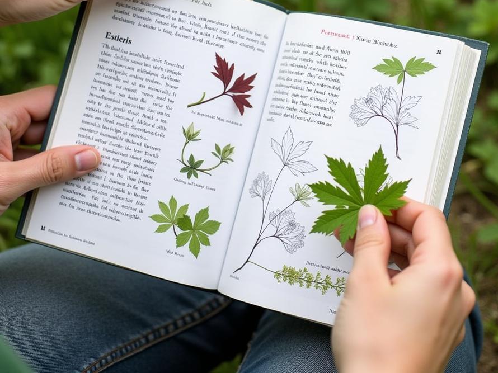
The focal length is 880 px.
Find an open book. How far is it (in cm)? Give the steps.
Position in the image: (242, 137)
Opposite edges: (28, 196), (475, 96)
Size in the image = √((475 − 28)² + (196 − 96)²) = 458 px
True size ≈ 30.0 cm
Distance from the camera = focal length × true size / size in the image = 880 × 30.0 / 458 = 57.6 cm
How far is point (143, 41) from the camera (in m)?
0.587
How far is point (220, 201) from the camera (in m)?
0.581
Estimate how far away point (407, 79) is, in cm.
56.6
